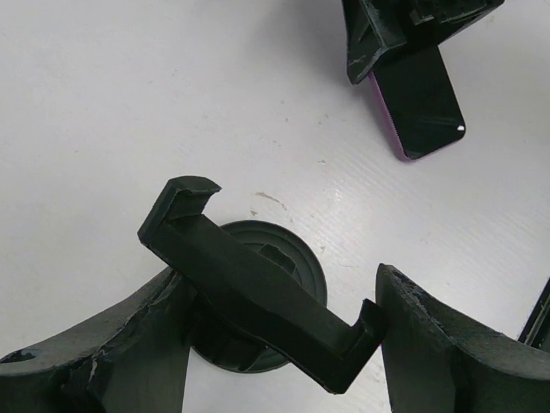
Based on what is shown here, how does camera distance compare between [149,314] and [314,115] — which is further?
[314,115]

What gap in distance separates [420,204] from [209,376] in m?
0.217

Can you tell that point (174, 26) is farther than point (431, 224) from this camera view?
Yes

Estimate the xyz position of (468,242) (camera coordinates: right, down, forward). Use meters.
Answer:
(0.164, 0.030, 0.360)

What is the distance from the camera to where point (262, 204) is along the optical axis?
1.152ft

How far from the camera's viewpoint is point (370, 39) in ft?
1.092

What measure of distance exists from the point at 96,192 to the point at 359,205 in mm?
208

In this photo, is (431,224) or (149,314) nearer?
(149,314)

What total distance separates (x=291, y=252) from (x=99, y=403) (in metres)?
0.267

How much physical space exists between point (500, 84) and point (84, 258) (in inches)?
15.61

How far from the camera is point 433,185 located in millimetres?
371

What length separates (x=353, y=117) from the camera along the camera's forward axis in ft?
1.250

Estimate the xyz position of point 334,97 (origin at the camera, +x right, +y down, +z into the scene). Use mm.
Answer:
(52, -95, 384)

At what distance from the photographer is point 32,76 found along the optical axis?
0.363 m

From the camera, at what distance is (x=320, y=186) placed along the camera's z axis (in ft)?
1.181

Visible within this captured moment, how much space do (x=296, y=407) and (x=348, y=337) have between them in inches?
8.57

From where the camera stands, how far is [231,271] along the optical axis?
0.413 ft

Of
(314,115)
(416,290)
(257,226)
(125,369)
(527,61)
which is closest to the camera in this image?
(125,369)

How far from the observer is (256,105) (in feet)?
1.229

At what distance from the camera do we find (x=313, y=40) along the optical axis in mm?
399

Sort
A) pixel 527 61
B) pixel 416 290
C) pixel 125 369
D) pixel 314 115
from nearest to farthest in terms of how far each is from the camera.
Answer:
pixel 125 369 → pixel 416 290 → pixel 314 115 → pixel 527 61

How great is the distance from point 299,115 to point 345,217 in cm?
9.6

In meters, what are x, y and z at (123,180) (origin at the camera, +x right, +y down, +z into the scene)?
(-0.118, -0.020, 0.345)
